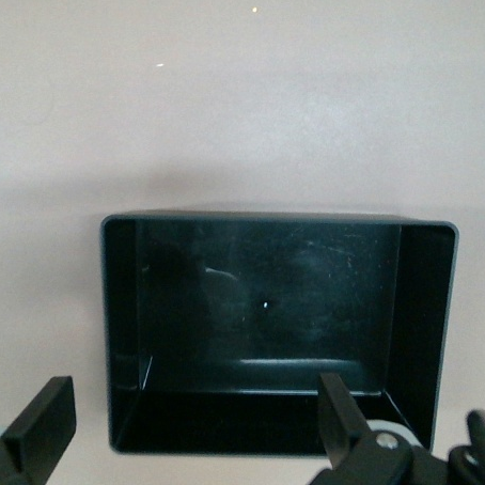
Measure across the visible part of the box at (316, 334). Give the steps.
Physical size ≈ 31.3 cm
Edges: (105, 331), (443, 336)
Size in the image = √((443 - 105)² + (336 - 331)²) = 338 px
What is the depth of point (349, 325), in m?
0.49
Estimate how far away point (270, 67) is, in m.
0.44
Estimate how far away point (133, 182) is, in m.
0.47
